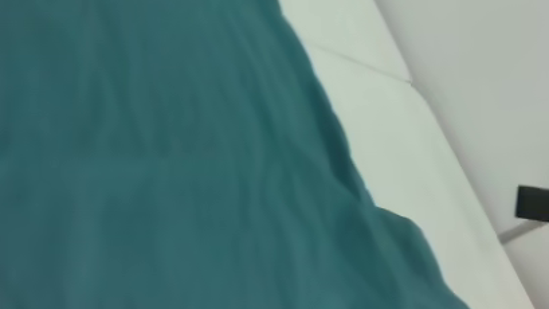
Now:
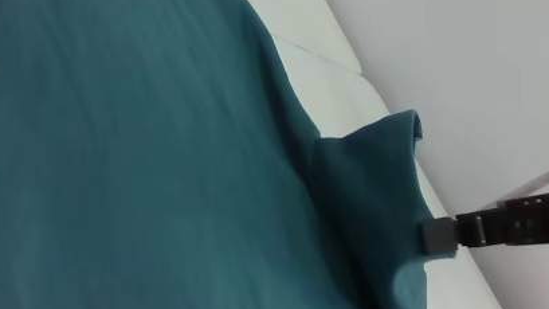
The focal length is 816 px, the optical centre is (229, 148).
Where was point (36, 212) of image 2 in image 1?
[90, 238]
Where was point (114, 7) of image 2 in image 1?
[168, 33]
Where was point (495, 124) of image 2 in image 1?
[545, 134]
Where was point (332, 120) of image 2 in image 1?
[378, 131]
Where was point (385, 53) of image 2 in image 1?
[437, 60]
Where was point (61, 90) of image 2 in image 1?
[115, 119]
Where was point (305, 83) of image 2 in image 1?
[352, 95]
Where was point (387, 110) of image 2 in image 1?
[436, 118]
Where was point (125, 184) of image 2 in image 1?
[172, 207]
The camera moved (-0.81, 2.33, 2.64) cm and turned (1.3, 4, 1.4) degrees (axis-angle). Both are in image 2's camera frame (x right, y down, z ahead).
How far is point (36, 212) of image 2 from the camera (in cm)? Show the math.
Same point in image 1: (90, 238)
Lens distortion: small
With the camera's turn undone = (90, 238) rotated by (-1.3, -4, -1.4) degrees = (33, 262)
Parallax in y = 262 − 212 = 50 px
Pixels from centre = 262 − 148 = 114 px
Depth = (focal length × move down − pixels from centre × move ahead) ÷ parallax = (816 × 2.33 − 114 × 2.64) ÷ 50 = (1901.28 − 300.96) ÷ 50 = 1600.32 ÷ 50 = 32.0 cm
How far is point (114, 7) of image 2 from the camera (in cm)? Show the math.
Same point in image 1: (168, 33)
Lens distortion: small
With the camera's turn undone = (168, 33) rotated by (-1.3, -4, -1.4) degrees = (108, 53)
Parallax in y = 53 − 7 = 46 px
Pixels from centre = 53 − 148 = -95 px
Depth = (focal length × move down − pixels from centre × move ahead) ÷ parallax = (816 × 2.33 − (-95) × 2.64) ÷ 46 = (1901.28 − (-250.8)) ÷ 46 = 2152.08 ÷ 46 = 46.8 cm
